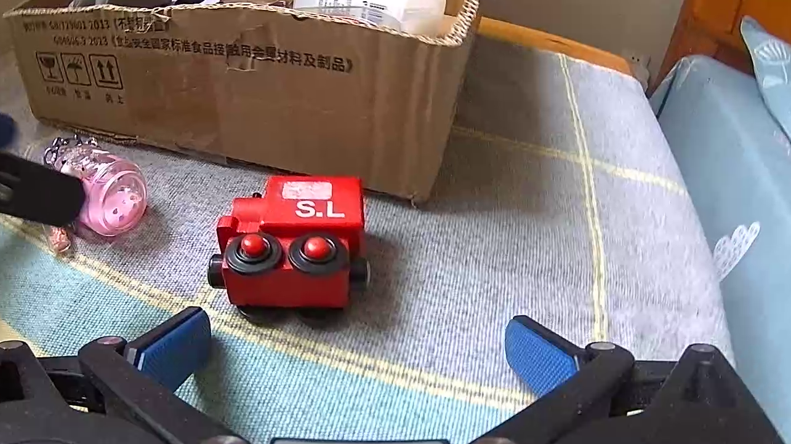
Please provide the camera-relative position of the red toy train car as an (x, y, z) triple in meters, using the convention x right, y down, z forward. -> (-0.023, 0.010, 0.152)
